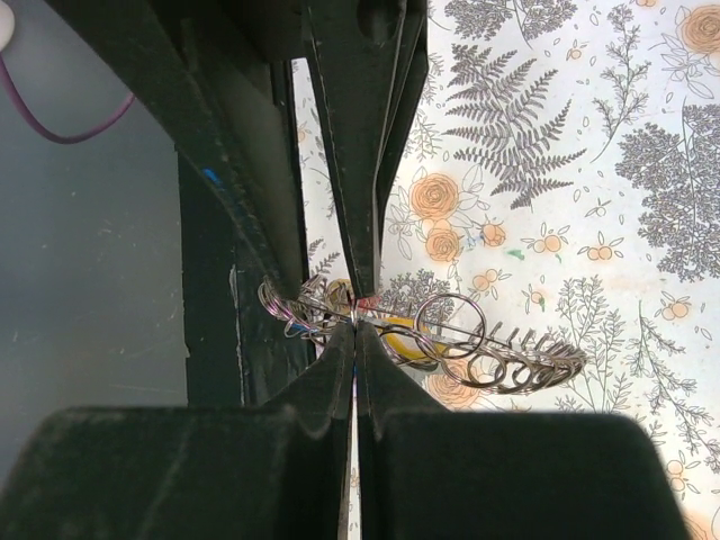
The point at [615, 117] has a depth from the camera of 33.5cm.
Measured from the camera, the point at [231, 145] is 10.2cm away.
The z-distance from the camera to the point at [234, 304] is 39.4cm.
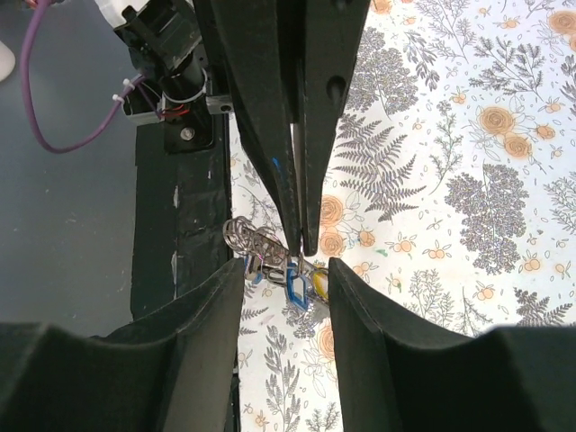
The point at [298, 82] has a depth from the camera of 14.3cm.
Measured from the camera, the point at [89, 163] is 48.8cm away.
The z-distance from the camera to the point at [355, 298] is 9.7cm.
